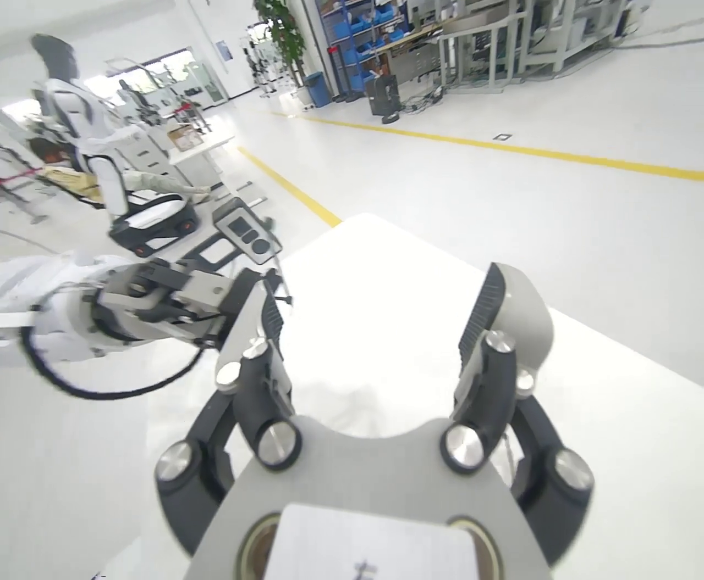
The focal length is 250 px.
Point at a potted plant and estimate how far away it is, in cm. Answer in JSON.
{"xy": [283, 33], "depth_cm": 427.5}
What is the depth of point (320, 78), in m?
4.496
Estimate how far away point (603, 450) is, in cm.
24.9
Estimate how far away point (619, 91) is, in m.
2.149
